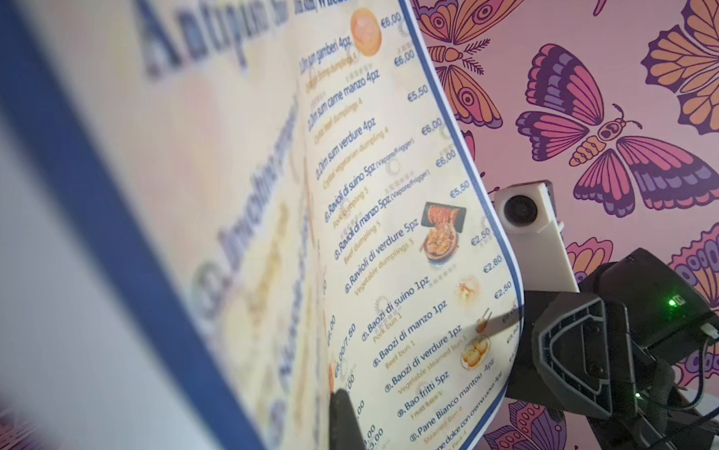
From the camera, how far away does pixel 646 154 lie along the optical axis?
55.2 centimetres

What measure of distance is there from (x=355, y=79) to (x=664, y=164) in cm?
61.3

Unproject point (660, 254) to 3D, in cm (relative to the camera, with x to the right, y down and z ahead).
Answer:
(45.3, 4.2, 56.3)

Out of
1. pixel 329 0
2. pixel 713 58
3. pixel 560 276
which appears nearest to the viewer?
pixel 329 0

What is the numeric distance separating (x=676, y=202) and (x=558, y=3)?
1.096 ft

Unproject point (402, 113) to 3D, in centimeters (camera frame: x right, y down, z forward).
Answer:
(1.8, -4.8, 15.7)

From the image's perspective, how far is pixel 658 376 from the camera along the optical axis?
287 mm

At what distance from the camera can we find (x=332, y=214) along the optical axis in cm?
12.6

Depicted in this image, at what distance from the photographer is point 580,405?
0.672 feet

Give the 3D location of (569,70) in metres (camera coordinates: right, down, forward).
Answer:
(0.329, -0.231, 0.567)

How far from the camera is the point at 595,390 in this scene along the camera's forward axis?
0.214 meters

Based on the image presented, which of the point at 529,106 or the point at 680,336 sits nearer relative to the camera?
the point at 680,336

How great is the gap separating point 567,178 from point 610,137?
7.9 centimetres

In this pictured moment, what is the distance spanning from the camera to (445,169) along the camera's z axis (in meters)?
0.180

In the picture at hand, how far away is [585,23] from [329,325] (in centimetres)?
64.3

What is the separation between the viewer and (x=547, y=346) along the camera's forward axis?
0.631ft

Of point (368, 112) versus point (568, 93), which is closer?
point (368, 112)

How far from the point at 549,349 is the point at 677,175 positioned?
524 mm

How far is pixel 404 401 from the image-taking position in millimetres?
173

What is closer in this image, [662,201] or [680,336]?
[680,336]

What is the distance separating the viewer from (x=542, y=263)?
261 millimetres

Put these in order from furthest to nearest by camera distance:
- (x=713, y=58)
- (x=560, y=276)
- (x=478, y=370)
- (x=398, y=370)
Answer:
1. (x=713, y=58)
2. (x=560, y=276)
3. (x=478, y=370)
4. (x=398, y=370)

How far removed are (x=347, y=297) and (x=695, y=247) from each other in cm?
64.3
